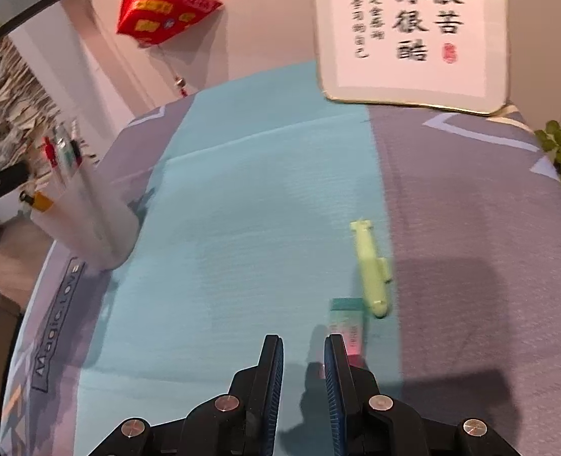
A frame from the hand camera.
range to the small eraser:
15.9 cm
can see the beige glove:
no
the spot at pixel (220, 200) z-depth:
27.4 cm
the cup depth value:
23.9 cm
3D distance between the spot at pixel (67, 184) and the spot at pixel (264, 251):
17.8 cm
